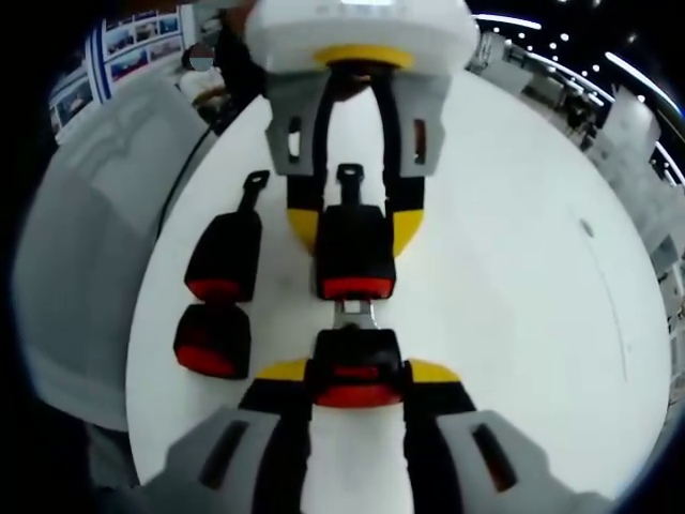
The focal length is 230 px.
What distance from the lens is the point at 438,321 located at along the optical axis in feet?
0.492

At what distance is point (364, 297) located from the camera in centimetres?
14.5

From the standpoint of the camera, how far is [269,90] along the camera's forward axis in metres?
0.082

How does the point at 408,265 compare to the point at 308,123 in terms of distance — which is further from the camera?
the point at 408,265

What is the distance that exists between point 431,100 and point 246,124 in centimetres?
36.4

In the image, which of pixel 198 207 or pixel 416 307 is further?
pixel 198 207

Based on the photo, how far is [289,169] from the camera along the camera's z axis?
0.116 m

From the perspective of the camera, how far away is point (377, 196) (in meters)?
0.214

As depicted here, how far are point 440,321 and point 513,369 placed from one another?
0.253 feet

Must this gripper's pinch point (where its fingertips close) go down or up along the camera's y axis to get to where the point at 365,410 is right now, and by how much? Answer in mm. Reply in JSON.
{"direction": "down", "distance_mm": 30}

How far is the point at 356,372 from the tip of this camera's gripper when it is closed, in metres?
0.018

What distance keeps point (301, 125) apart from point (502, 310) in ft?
0.636

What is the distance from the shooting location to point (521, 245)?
0.622ft

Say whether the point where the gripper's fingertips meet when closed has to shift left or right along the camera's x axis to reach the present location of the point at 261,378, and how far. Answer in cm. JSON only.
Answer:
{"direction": "left", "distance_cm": 4.1}

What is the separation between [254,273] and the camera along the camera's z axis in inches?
6.15

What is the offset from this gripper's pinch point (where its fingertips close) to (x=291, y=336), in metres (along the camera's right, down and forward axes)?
(-0.043, -0.012, 0.018)

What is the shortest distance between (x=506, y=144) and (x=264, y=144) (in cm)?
44.2

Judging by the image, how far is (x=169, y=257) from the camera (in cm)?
17.4

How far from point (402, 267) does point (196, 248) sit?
16.1cm

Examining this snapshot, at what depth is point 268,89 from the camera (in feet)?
0.266

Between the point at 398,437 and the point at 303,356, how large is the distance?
0.271 feet

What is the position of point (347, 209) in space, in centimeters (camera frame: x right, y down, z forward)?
(-0.1, -4.0, 16.9)

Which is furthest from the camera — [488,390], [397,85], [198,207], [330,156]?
[330,156]

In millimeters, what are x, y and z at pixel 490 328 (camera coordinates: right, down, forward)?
(110, 51, 146)

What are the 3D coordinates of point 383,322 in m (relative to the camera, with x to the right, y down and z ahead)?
(0.024, 0.041, 0.150)

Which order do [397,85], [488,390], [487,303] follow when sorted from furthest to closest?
[487,303] > [488,390] > [397,85]
